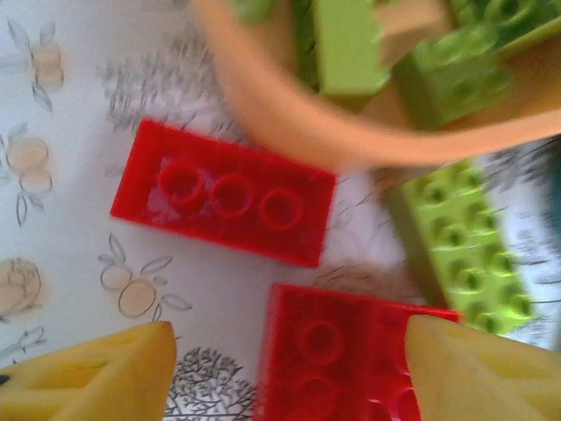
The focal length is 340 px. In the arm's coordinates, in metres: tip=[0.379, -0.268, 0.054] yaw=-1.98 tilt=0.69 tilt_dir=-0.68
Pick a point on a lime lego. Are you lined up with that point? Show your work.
Lime lego: at (460, 246)
Where the gripper would land if lowered straight down: (283, 331)
Error right in the picture ≈ 0.064 m
Error up in the picture ≈ 0.027 m
Picture right, in the arm's axes = (cos(yaw), sin(yaw)) = (cos(-1.98), sin(-1.98)) = (-0.398, -0.917)
Picture up, in the arm's axes = (-sin(yaw), cos(yaw)) = (0.917, -0.398)
Move = error right × picture right + error up × picture up = 0.064 × (-0.398, -0.917) + 0.027 × (0.917, -0.398) = (-0.001, -0.069) m
Goal = tip + move = (0.379, -0.268) + (-0.001, -0.069) = (0.378, -0.337) m
Distance to move = √((-0.001)² + (-0.069)²) = 0.069 m
Lined up (within 0.02 m)? 0.069 ≥ 0.02, so no
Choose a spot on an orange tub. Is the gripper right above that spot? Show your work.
Orange tub: at (351, 145)
Where the gripper would land if lowered straight down: (283, 331)
Error right in the picture ≈ 0.004 m
Error up in the picture ≈ 0.041 m
Picture right, in the arm's axes = (cos(yaw), sin(yaw)) = (cos(-1.98), sin(-1.98)) = (-0.398, -0.917)
Picture up, in the arm's axes = (-sin(yaw), cos(yaw)) = (0.917, -0.398)
Move = error right × picture right + error up × picture up = 0.004 × (-0.398, -0.917) + 0.041 × (0.917, -0.398) = (0.036, -0.020) m
Goal = tip + move = (0.379, -0.268) + (0.036, -0.020) = (0.415, -0.288) m
Distance to move = √(0.036² + (-0.020)²) = 0.041 m
Lined up (within 0.02 m)? 0.041 ≥ 0.02, so no
